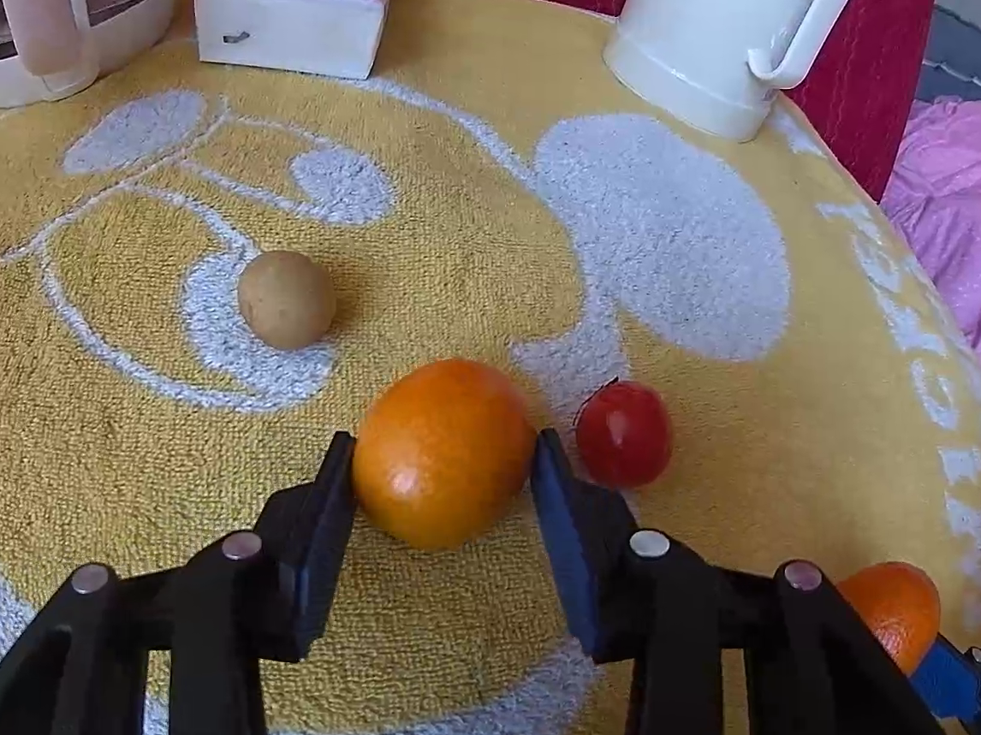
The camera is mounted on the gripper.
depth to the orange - 10.2 cm
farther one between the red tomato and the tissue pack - The tissue pack
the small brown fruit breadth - 2.6 cm
